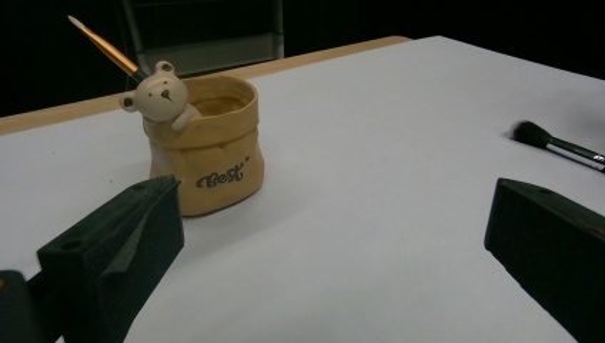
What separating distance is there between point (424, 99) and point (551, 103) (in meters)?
0.160

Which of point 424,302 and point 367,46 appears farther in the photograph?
point 367,46

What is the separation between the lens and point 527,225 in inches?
2.97

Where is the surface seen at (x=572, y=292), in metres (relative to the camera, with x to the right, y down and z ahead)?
(0.058, 0.026, 0.066)

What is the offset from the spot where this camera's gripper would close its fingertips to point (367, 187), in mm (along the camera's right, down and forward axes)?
(43, 7, 141)

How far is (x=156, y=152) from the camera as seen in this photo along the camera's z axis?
7.72 inches

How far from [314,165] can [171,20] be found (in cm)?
155.0

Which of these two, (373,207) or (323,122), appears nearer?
(373,207)

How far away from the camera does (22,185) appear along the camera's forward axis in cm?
24.7

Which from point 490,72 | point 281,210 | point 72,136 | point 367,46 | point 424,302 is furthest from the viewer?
point 367,46

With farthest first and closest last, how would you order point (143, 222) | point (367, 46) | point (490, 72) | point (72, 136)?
point (367, 46) → point (490, 72) → point (72, 136) → point (143, 222)

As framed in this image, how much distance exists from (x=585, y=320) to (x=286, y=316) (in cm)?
13.3

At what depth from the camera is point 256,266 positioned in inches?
7.55

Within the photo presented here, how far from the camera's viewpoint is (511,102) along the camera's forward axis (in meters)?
0.387

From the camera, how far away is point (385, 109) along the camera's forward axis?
36.6cm

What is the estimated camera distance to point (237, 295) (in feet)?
0.579

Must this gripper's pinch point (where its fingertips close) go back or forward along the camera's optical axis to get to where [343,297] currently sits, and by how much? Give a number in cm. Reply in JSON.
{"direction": "forward", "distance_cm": 6.4}

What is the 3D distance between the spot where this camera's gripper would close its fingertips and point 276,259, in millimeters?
101

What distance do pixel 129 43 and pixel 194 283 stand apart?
5.179 feet

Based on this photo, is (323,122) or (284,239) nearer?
(284,239)

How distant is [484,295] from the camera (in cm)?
18.0

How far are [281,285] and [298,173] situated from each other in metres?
0.107

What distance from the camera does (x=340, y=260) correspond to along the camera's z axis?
197mm

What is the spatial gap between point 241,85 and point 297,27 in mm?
1845

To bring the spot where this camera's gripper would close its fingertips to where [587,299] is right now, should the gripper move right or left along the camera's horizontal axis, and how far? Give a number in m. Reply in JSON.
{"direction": "right", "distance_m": 0.048}

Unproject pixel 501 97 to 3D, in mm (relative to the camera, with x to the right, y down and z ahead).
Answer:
(258, -95, 397)

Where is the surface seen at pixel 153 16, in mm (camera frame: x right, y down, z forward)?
(-693, -722, 1430)
